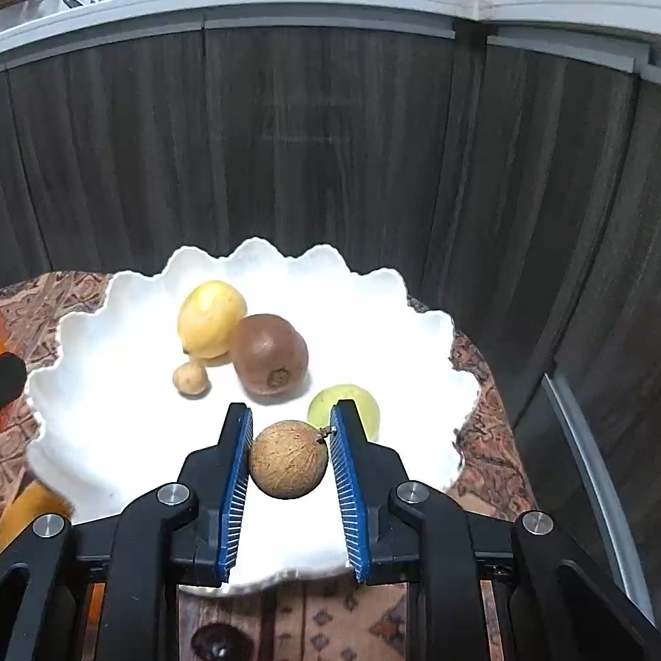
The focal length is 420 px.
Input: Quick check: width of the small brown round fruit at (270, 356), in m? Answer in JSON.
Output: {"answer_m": 0.050}
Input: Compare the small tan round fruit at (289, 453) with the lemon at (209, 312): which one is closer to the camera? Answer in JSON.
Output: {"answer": "small tan round fruit"}
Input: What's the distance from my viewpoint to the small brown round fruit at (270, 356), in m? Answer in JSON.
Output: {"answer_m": 0.277}
